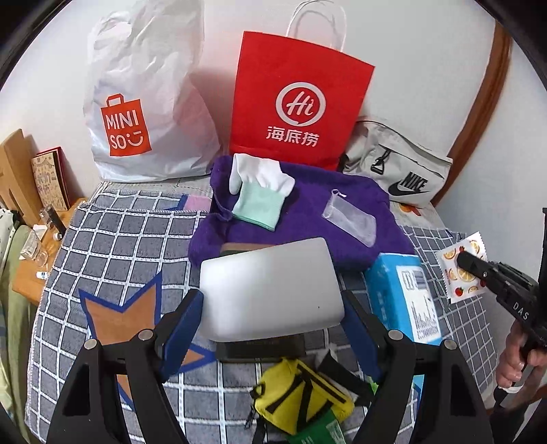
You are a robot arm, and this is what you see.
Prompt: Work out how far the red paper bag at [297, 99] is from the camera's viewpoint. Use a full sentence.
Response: Seen from the camera, the red paper bag at [297, 99] lies at a depth of 0.296 m.

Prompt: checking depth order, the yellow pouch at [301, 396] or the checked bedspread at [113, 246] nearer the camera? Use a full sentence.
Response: Of the yellow pouch at [301, 396] and the checked bedspread at [113, 246], the one in front from the camera's view is the yellow pouch.

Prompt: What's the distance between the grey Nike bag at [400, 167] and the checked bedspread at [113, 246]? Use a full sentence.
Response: The distance from the grey Nike bag at [400, 167] to the checked bedspread at [113, 246] is 0.570 m.

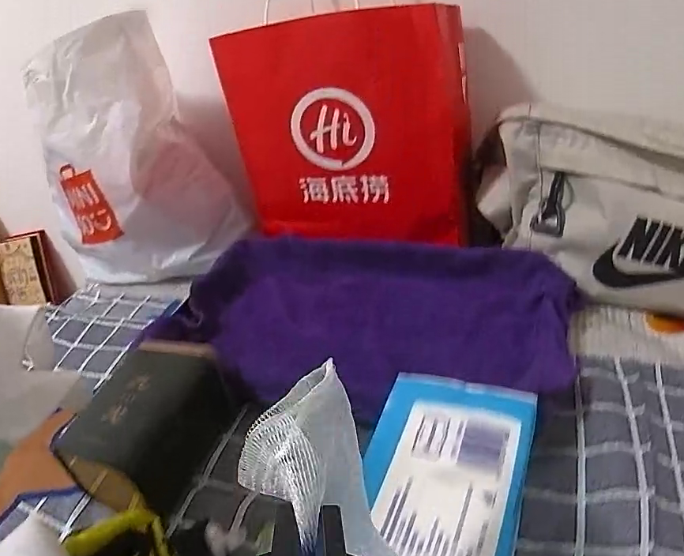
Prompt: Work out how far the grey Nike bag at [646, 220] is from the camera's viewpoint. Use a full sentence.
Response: Seen from the camera, the grey Nike bag at [646, 220] lies at a depth of 0.380 m.

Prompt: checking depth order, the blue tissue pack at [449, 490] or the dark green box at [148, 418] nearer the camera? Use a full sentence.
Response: Of the blue tissue pack at [449, 490] and the dark green box at [148, 418], the one in front from the camera's view is the blue tissue pack.

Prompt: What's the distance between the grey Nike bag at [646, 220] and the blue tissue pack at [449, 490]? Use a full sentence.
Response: The distance from the grey Nike bag at [646, 220] to the blue tissue pack at [449, 490] is 0.321 m.

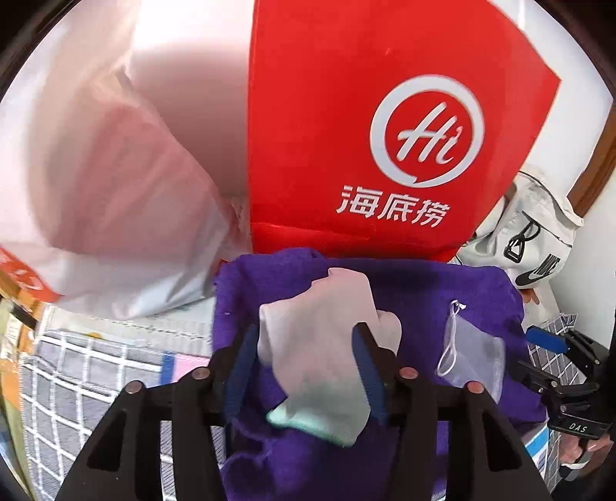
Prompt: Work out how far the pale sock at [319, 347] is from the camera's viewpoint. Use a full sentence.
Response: Seen from the camera, the pale sock at [319, 347] lies at a depth of 0.129 m.

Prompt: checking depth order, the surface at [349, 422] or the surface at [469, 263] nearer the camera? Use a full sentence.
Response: Of the surface at [349, 422] and the surface at [469, 263], the one in front from the camera's view is the surface at [349, 422].

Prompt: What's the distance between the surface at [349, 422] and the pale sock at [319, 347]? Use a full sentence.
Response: The distance from the surface at [349, 422] to the pale sock at [319, 347] is 0.066 m.

